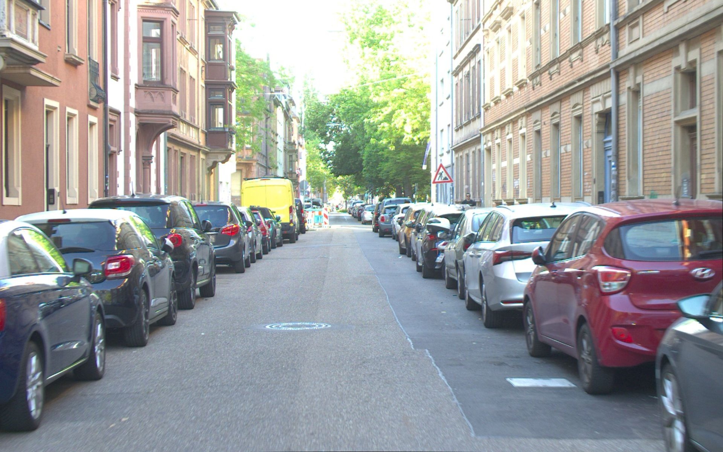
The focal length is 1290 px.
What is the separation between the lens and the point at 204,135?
56457 mm

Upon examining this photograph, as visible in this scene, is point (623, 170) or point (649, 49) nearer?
point (649, 49)

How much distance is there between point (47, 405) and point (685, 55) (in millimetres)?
15475

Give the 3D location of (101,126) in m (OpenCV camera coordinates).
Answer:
(-6.73, -2.47, 33.74)

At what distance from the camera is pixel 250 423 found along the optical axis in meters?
8.62

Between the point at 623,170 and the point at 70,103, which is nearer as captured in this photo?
the point at 623,170

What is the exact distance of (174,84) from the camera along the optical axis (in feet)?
133

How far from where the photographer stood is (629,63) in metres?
25.2

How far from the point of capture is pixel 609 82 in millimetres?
28004

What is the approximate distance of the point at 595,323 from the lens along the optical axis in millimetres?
10431

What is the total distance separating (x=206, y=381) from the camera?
1070cm

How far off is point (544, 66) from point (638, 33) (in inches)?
478

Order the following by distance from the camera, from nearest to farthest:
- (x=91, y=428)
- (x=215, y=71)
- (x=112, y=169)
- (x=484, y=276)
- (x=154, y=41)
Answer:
(x=91, y=428) < (x=484, y=276) < (x=112, y=169) < (x=154, y=41) < (x=215, y=71)

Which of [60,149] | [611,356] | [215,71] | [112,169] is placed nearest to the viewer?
[611,356]

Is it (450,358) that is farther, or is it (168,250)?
(168,250)

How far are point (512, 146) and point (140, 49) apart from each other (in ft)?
45.7

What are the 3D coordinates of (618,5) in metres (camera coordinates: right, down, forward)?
(5.61, -4.64, 27.95)

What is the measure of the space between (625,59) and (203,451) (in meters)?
19.8

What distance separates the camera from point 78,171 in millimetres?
30166

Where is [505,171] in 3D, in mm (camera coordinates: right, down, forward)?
(5354, -1825, 47227)

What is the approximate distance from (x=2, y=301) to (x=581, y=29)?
25.0 m

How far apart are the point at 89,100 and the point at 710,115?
1692cm

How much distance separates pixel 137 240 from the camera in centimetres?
1348
